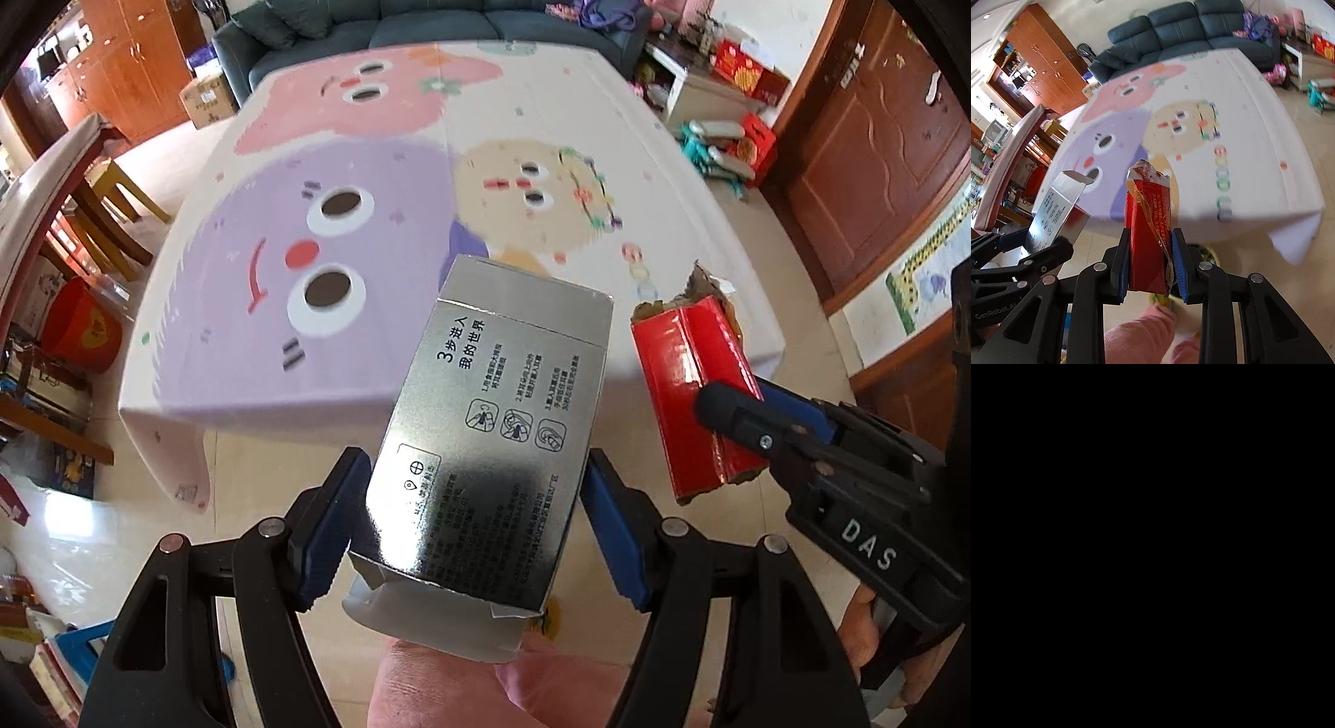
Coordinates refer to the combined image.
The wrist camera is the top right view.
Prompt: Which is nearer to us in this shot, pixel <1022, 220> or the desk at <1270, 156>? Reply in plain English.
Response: The desk at <1270, 156> is the nearer one.

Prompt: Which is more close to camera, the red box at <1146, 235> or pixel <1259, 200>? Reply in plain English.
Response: The red box at <1146, 235> is nearer.

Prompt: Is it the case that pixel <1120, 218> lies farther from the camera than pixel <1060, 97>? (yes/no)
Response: no

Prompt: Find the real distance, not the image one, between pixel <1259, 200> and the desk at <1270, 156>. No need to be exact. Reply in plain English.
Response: I get 76 mm.

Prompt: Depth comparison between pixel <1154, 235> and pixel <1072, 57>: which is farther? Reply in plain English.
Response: Pixel <1072, 57> is the more distant one.

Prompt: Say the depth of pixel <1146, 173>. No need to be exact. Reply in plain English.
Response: Pixel <1146, 173> sits about 121 mm away.

